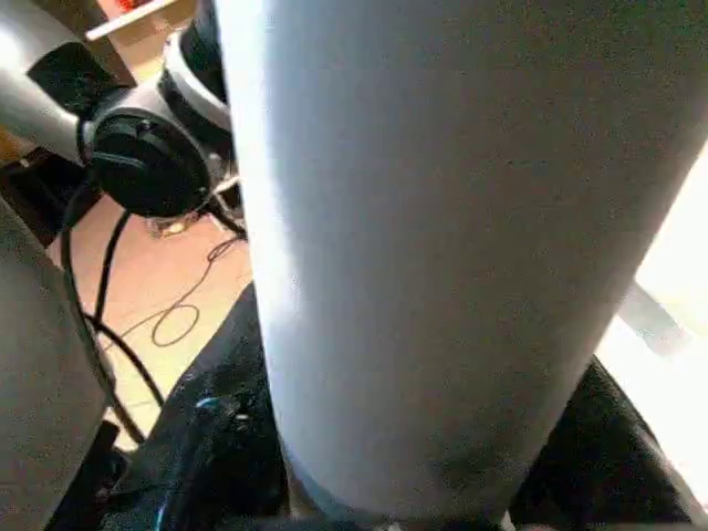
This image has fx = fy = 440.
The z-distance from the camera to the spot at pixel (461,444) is 6cm.
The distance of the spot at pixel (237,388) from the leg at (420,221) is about 5cm.
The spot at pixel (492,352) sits 5cm from the camera.
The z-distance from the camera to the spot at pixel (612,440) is 7cm.
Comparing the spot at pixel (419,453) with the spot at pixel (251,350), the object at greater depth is the spot at pixel (251,350).
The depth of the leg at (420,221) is 4cm.
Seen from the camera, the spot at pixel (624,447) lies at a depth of 7cm.
